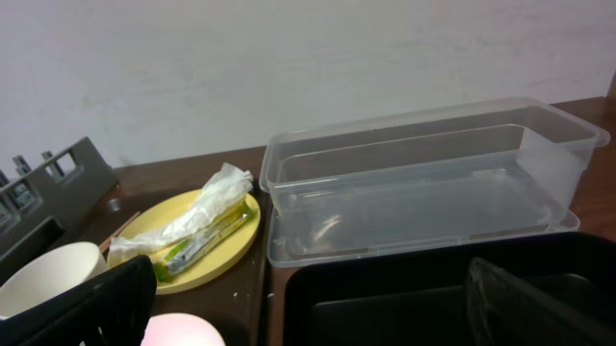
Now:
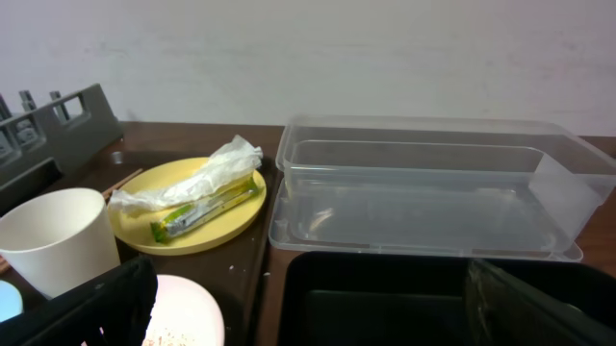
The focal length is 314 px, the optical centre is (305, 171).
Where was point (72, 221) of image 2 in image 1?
[70, 277]
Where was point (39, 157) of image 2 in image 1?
[39, 218]
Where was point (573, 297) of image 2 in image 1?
[577, 266]
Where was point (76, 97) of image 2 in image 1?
[67, 153]
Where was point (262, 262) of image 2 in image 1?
[263, 284]
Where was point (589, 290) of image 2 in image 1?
[591, 257]
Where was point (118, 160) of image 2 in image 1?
[116, 207]
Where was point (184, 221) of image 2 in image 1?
[183, 256]
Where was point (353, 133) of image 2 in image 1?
[335, 141]
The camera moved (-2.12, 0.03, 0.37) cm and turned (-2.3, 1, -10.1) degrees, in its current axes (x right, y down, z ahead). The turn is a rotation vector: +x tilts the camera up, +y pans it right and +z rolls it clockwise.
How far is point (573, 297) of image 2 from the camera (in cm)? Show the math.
In image 1: (577, 266)
Lens distortion: small
With the camera's turn undone = (577, 266) rotated by (2.3, -1, 10.1) degrees = (545, 295)
Shift in x = 545 − 573 = -28 px
Pixels from centre = 545 − 305 = 240 px
Depth = (focal length × move right − pixels from centre × move ahead) / shift = (314 × (-2.12) − 240 × 0.37) / (-28) = (-665.68 − 88.8) / (-28) = -754.48 / (-28) = 26.9 cm
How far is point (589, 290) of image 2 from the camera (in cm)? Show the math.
In image 1: (591, 257)
Lens distortion: small
With the camera's turn undone = (591, 257) rotated by (2.3, -1, 10.1) degrees = (560, 289)
Shift in x = 560 − 589 = -29 px
Pixels from centre = 560 − 305 = 255 px
Depth = (focal length × move right − pixels from centre × move ahead) / shift = (314 × (-2.12) − 255 × 0.37) / (-29) = (-665.68 − 94.35) / (-29) = -760.03 / (-29) = 26.2 cm
